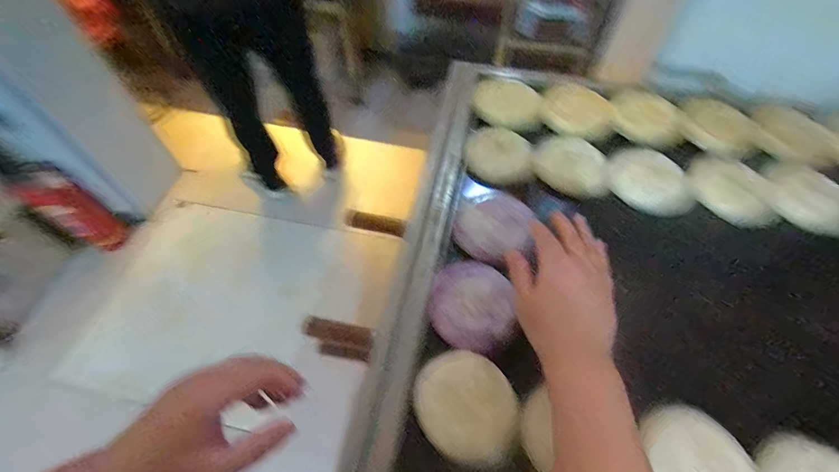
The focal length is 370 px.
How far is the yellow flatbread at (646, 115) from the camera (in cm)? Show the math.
Endpoints: (610, 100), (681, 121)
Actual size: about 11.9 cm
Apparent size = sqrt((681 - 610)^2 + (121 - 100)^2) = 74 px
Depth = focal length * actual size / apparent size = 370 * 11.9 / 74 = 59.5 cm
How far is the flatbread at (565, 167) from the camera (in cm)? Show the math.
Endpoints: (532, 167), (607, 167)
Actual size: about 11.1 cm
Apparent size = 607 - 532 = 75 px
Depth = focal length * actual size / apparent size = 370 * 11.1 / 75 = 54.8 cm
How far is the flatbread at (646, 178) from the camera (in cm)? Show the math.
Endpoints: (610, 156), (690, 209)
Actual size: about 14.2 cm
Apparent size = sqrt((690 - 610)^2 + (209 - 156)^2) = 96 px
Depth = focal length * actual size / apparent size = 370 * 14.2 / 96 = 54.7 cm
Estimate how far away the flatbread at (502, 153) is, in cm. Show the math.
Endpoints: (462, 156), (532, 156)
Actual size: about 10.2 cm
Apparent size = 532 - 462 = 70 px
Depth = focal length * actual size / apparent size = 370 * 10.2 / 70 = 53.9 cm
